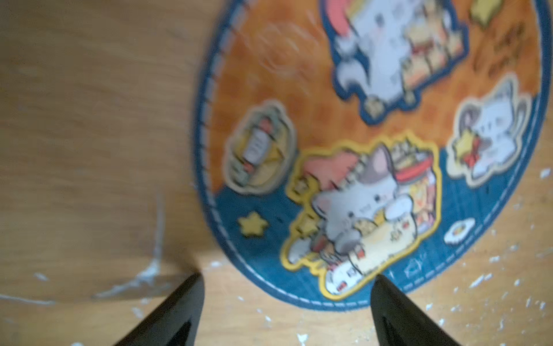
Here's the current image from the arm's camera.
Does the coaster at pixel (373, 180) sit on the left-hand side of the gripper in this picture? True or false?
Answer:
false
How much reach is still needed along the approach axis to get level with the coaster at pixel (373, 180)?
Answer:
2.2cm
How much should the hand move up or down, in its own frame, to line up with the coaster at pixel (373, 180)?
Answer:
up 4.2cm
